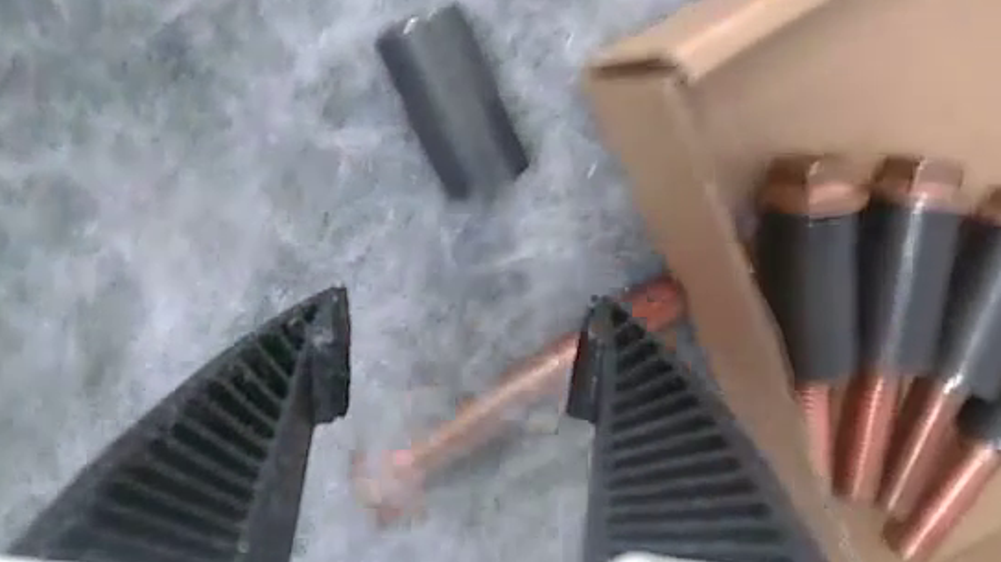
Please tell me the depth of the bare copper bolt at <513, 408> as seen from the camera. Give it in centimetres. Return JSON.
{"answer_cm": 17.9}
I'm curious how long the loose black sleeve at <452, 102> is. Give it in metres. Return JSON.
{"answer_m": 0.037}
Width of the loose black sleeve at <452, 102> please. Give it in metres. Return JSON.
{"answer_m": 0.018}
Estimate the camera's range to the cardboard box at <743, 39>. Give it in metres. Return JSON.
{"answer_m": 0.135}
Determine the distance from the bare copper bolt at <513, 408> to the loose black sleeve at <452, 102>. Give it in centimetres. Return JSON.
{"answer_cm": 7.0}
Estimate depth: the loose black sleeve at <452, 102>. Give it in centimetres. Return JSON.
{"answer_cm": 15.5}
